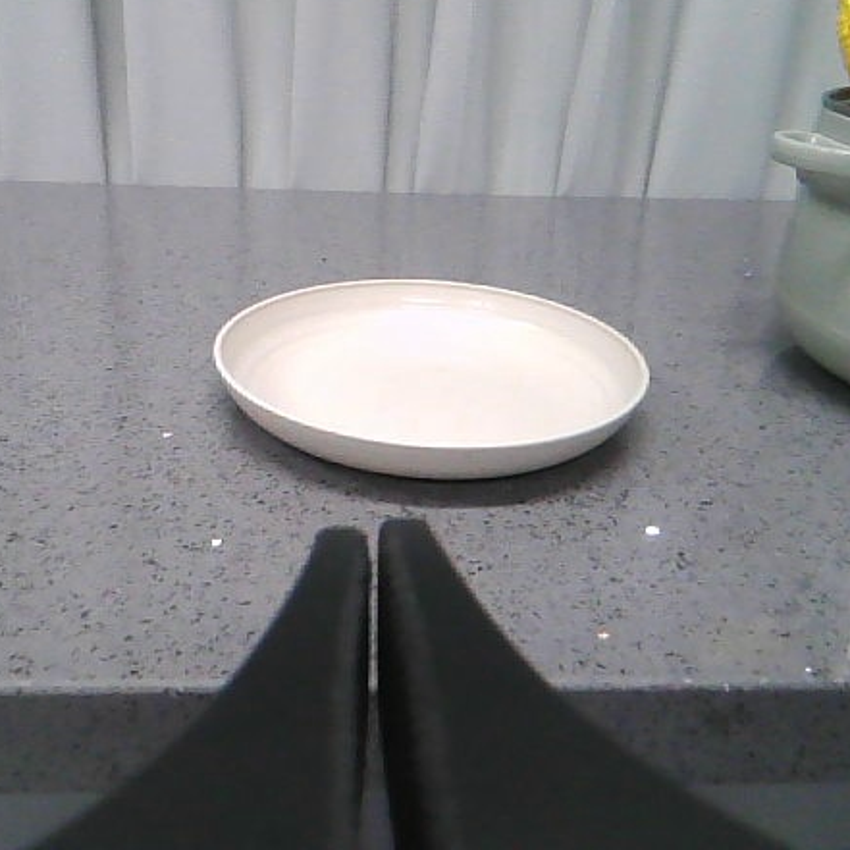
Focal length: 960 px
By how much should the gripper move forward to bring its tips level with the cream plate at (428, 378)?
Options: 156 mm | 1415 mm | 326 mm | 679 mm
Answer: 326 mm
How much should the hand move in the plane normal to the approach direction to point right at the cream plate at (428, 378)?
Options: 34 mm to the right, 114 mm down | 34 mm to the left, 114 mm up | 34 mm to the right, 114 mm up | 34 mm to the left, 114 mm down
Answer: 34 mm to the right, 114 mm down
